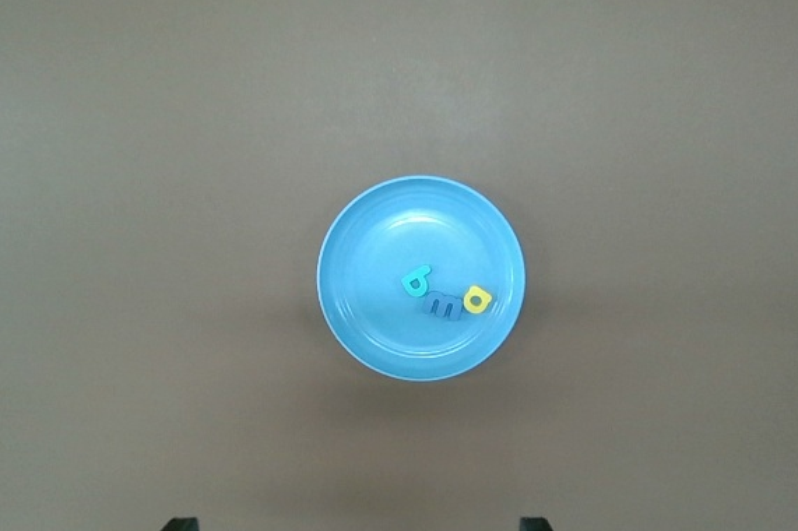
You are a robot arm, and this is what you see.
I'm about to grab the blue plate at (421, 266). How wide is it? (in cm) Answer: Approximately 19.5 cm.
